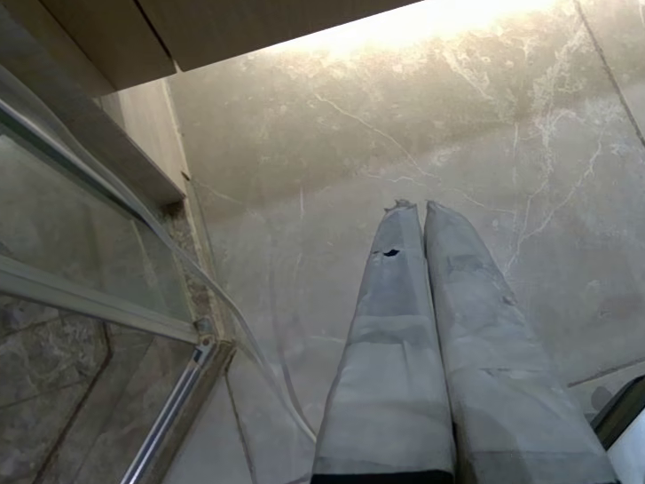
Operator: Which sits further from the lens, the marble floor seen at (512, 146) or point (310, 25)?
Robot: marble floor seen at (512, 146)
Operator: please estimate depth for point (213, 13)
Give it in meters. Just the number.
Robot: 0.465
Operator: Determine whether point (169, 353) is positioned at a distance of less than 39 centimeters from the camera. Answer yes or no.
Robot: no
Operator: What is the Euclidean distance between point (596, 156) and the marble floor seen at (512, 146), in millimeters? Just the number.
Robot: 104
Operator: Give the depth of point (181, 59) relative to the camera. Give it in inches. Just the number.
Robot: 20.0
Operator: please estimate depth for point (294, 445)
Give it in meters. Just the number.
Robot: 0.610
